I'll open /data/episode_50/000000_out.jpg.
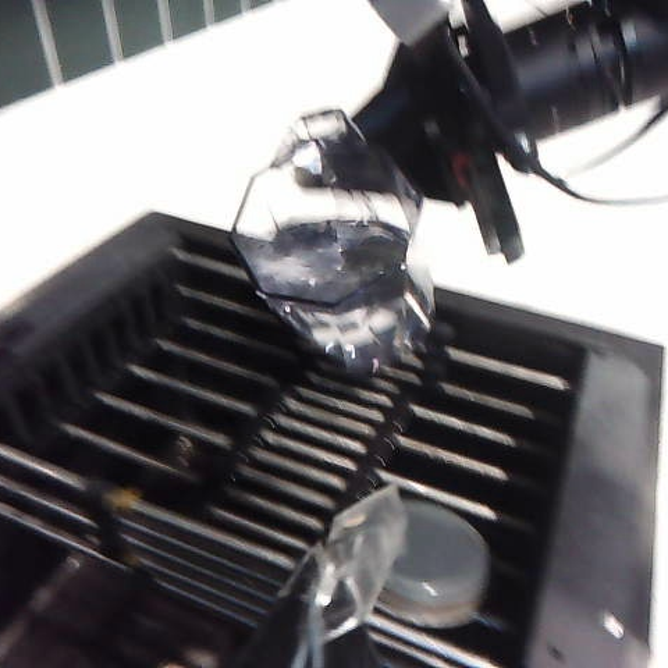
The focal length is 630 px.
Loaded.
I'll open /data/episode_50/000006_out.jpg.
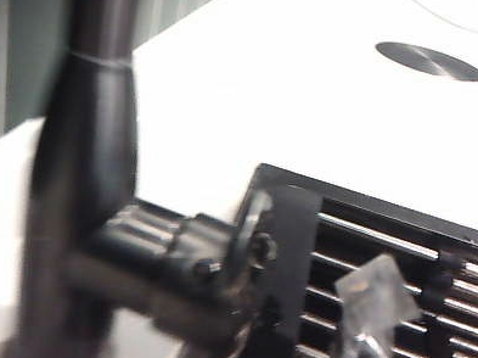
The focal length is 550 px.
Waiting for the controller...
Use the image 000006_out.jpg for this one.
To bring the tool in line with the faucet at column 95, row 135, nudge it left.
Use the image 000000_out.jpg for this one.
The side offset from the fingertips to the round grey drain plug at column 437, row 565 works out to 4 centimetres right.
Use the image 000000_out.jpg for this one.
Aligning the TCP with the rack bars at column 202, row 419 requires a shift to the left.
